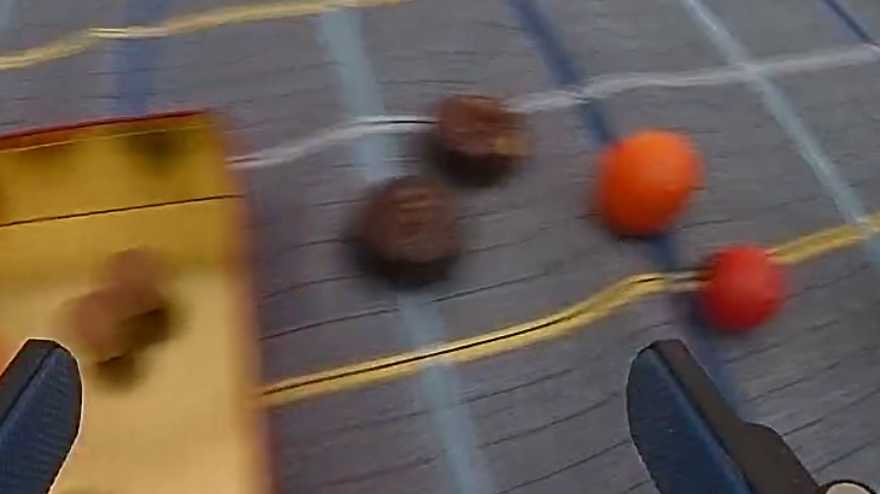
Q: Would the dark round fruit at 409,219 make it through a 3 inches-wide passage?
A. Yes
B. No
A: A. Yes
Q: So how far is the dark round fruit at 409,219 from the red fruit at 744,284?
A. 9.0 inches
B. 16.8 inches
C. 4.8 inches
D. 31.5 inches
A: C. 4.8 inches
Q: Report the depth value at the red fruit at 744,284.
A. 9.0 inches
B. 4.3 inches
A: A. 9.0 inches
